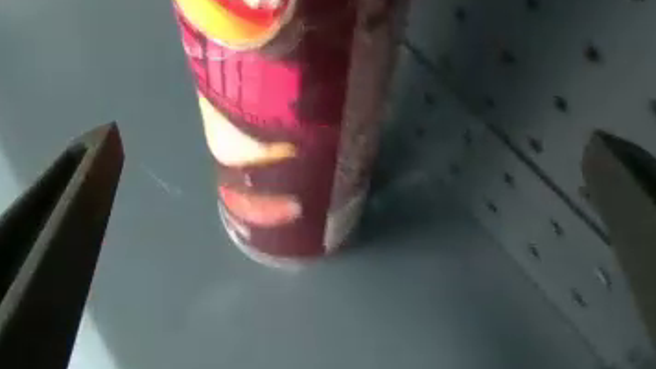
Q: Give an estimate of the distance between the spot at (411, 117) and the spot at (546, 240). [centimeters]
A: Roughly 8.2 cm
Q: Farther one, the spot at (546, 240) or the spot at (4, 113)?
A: The spot at (4, 113)
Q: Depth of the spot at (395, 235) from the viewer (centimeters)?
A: Roughly 28.0 cm
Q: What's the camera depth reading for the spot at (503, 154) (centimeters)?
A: Roughly 22.4 cm
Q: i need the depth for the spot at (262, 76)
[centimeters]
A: Roughly 16.1 cm
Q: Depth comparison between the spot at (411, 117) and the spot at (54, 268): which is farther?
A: The spot at (411, 117)
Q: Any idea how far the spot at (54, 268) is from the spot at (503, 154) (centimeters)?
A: Roughly 17.3 cm
